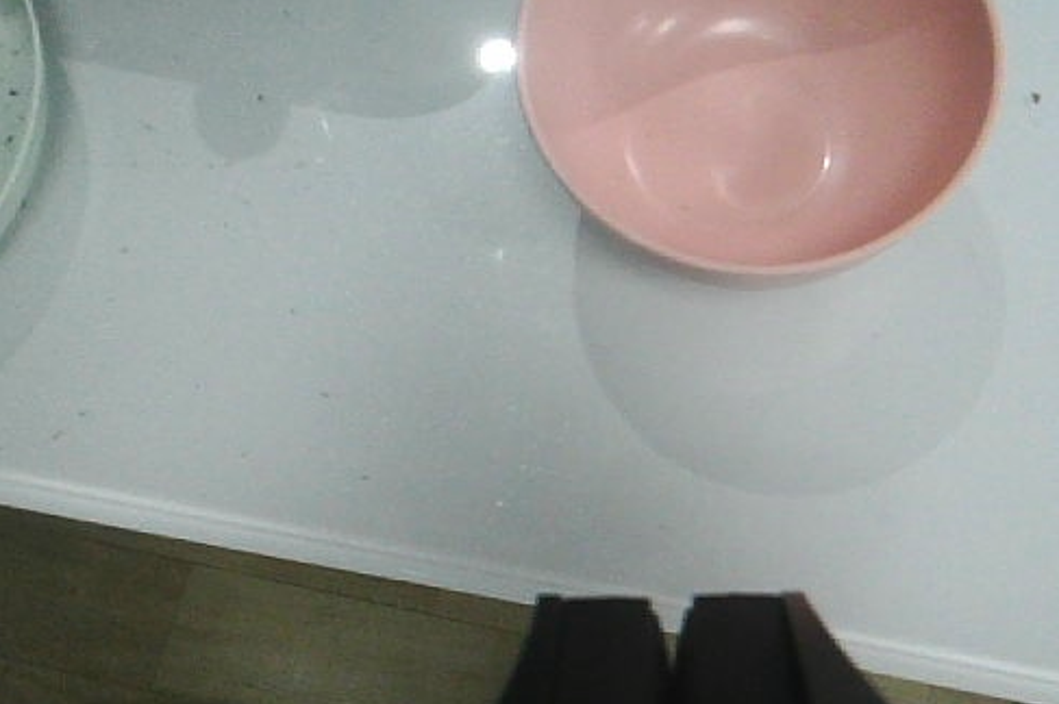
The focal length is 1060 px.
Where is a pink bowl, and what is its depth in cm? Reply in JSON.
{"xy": [757, 70], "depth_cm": 34.2}
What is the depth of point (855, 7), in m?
0.328
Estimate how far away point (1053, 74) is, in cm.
35.4
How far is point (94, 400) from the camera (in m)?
0.321
